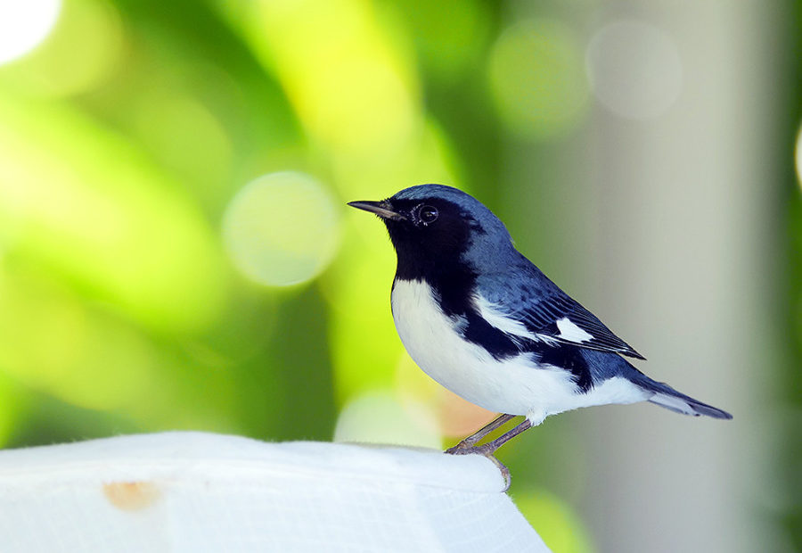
For this photo, is the spot at pixel (388, 468) or the bird at (501, 320) closer to the camera?
Options: the spot at pixel (388, 468) | the bird at (501, 320)
the spot at pixel (388, 468)
Please compute the straight-line distance between the spot at pixel (184, 466) and the spot at pixel (454, 251).
Options: 27 cm | 12 cm | 58 cm
12 cm
Depth comparison between the spot at pixel (454, 251) and the spot at pixel (184, 466): which is farther?
Options: the spot at pixel (184, 466) | the spot at pixel (454, 251)
the spot at pixel (454, 251)
So how far away from us is the spot at pixel (456, 349) in this picture?
Options: 15 cm | 30 cm | 8 cm
30 cm
What's the spatial distance between the spot at pixel (388, 468) and the bird at (501, 320)?
Options: 9 cm | 17 cm
9 cm
